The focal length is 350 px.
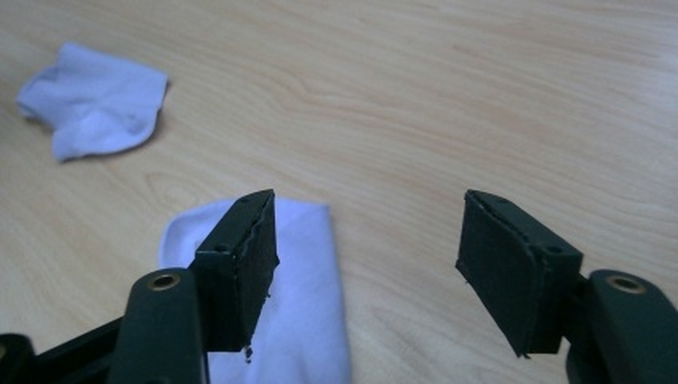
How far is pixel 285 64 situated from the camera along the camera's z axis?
0.285m

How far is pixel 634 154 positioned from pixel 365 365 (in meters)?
0.203

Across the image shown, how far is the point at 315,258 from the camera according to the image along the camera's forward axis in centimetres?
17.8

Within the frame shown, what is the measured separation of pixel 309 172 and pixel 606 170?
17.7cm

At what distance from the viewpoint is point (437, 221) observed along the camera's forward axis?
0.623 ft

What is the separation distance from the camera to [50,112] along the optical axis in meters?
0.244

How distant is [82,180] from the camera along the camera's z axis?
0.223 meters

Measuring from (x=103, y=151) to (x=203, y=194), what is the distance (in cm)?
8.4

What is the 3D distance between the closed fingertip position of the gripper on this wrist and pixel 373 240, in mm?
76

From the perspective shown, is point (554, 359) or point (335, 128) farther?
point (335, 128)

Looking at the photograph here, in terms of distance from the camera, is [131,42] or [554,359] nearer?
[554,359]

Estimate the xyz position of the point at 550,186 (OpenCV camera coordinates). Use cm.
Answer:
(12.2, -0.3, 19.9)

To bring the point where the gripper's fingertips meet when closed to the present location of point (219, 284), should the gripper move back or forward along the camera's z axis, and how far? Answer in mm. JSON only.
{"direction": "back", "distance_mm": 43}

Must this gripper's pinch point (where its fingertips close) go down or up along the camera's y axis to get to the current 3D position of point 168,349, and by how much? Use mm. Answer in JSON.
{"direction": "down", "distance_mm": 17}

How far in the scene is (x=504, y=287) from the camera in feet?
0.262

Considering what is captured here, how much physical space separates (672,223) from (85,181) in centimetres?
34.1

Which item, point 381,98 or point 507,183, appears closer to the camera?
point 507,183

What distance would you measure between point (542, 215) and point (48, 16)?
1.601ft

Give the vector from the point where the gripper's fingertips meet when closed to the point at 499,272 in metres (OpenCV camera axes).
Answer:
(0.029, 0.013, -0.031)

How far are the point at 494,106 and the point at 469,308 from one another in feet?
0.483

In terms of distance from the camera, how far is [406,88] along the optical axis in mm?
258

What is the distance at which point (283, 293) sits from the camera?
0.167 meters

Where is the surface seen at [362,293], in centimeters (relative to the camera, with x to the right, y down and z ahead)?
(1.2, 4.9, 16.9)

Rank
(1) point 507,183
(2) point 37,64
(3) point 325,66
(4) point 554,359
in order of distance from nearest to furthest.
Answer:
(4) point 554,359, (1) point 507,183, (3) point 325,66, (2) point 37,64

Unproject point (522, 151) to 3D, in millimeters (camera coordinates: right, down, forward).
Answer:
(115, -25, 216)

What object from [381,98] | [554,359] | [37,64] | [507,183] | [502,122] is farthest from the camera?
[37,64]

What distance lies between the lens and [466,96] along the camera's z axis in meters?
0.249
